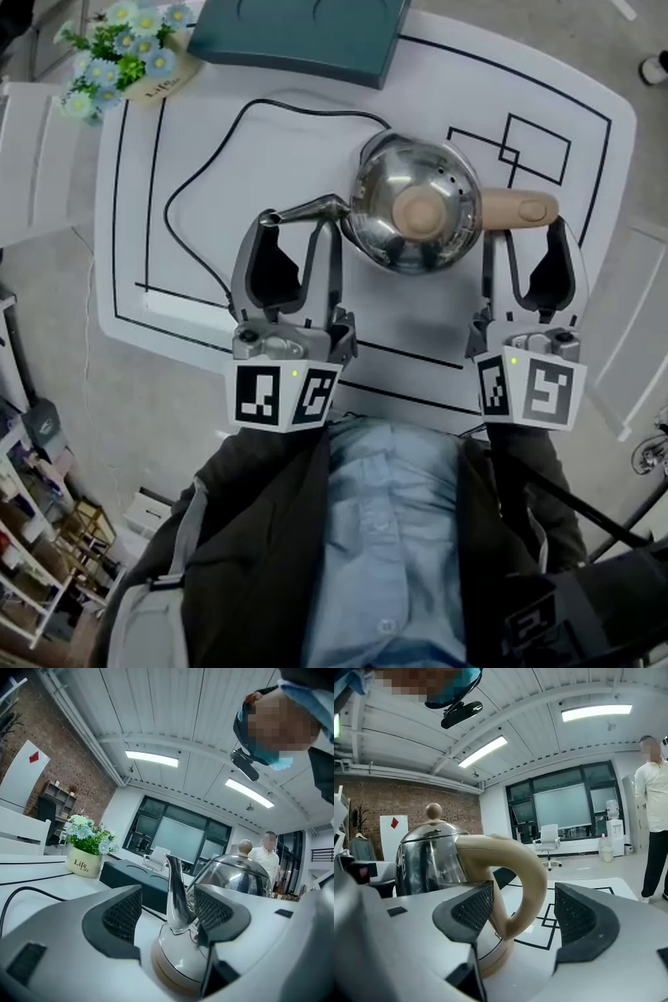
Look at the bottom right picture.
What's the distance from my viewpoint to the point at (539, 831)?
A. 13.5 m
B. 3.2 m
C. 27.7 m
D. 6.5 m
B
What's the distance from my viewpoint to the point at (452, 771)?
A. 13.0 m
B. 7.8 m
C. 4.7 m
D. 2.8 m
D
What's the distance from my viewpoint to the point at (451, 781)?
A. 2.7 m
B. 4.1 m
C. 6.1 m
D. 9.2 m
A
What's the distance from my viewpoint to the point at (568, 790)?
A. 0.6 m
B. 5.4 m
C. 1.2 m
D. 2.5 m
D
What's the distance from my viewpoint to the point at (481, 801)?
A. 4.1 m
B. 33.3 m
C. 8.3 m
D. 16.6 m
A
